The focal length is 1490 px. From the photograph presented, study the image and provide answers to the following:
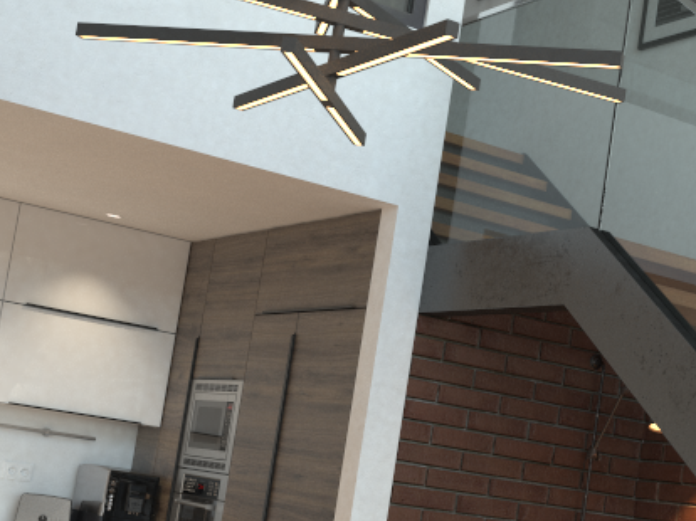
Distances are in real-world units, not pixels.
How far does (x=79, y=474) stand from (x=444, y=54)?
5300mm

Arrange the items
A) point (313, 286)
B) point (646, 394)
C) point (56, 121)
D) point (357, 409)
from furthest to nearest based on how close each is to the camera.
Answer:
point (313, 286) > point (357, 409) > point (56, 121) > point (646, 394)

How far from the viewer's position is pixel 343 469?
19.0ft

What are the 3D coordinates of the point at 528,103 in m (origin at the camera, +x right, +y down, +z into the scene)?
(0.67, -0.58, 5.53)

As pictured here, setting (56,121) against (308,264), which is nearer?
(56,121)

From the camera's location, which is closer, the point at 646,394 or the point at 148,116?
the point at 646,394

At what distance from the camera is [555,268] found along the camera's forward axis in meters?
5.08

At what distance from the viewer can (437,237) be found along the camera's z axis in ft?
19.4

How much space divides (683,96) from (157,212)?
295 centimetres

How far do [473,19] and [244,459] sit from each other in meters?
2.15

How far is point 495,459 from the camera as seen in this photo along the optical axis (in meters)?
5.98

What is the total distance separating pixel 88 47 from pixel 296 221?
1.53m

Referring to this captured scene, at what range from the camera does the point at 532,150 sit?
214 inches

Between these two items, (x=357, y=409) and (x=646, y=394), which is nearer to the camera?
(x=646, y=394)

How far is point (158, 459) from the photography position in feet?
24.5

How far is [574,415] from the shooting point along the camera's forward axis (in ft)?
20.2

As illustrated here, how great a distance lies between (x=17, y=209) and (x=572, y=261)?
3.24 meters

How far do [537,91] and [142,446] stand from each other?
3215mm

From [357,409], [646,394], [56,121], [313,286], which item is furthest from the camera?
[313,286]

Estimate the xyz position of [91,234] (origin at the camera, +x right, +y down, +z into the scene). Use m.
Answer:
(-1.23, -0.12, 7.43)

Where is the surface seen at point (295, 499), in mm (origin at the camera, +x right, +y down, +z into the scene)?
(-215, 977, 6090)

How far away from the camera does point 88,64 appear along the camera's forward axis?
529 centimetres

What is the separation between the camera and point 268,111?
18.4 feet
